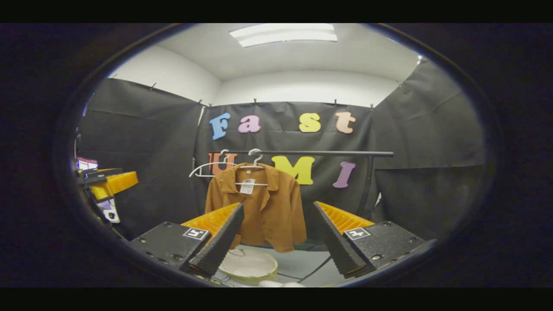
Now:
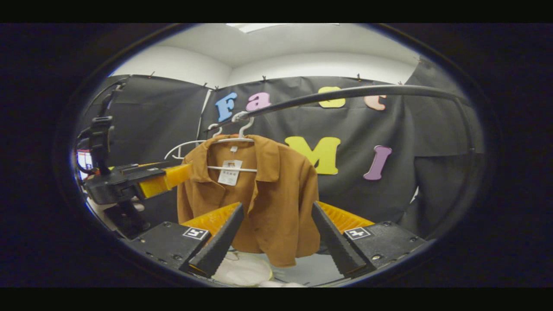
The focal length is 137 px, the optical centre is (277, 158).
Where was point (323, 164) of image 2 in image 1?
[301, 177]
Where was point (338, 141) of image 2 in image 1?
[312, 159]
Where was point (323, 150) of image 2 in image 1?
[301, 166]
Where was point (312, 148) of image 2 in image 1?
[292, 165]
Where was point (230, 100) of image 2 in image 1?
[224, 120]
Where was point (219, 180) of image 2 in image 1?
[241, 191]
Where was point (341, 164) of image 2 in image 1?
[315, 177]
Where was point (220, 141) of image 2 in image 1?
[241, 167]
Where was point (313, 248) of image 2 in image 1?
[302, 237]
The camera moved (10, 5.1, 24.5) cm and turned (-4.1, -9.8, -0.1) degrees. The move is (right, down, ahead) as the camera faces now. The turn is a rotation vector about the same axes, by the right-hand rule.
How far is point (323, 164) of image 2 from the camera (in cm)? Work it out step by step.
In image 1: (301, 177)
Lens distortion: small
Corrected for the turn = (301, 177) rotated by (4.1, 9.8, 0.1) degrees = (326, 168)
Shift in y = 168 - 164 = 4 px, too small to triangulate
Estimated depth ≈ 82.0 cm
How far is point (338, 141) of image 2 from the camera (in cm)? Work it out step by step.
In image 1: (312, 159)
Lens distortion: small
Corrected for the turn = (312, 159) rotated by (4.1, 9.8, 0.1) degrees = (338, 149)
Shift in y = 149 - 141 = 8 px, too small to triangulate
Estimated depth ≈ 77.9 cm
